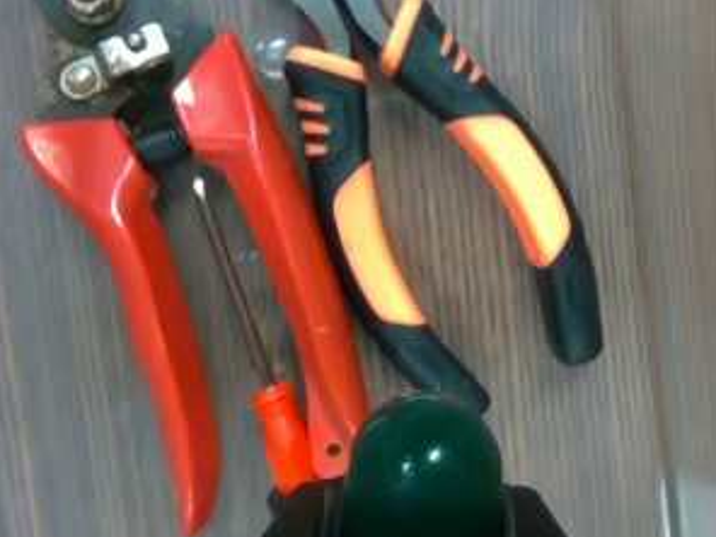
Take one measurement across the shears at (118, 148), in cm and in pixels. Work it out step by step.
Real size ≈ 4.9 cm
Endpoints: (44, 179), (256, 91)
Size in the image = √((256 − 44)² + (179 − 91)²) = 230 px
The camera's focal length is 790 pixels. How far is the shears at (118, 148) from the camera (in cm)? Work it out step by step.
Depth = focal length × real size / size in the image = 790 × 4.9 / 230 = 16.8 cm
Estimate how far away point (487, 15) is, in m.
0.188
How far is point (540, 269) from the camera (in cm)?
18.3
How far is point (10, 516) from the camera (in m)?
0.186
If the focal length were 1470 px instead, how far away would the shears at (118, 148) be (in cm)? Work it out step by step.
Depth = focal length × real size / size in the image = 1470 × 4.9 / 230 = 31.3 cm
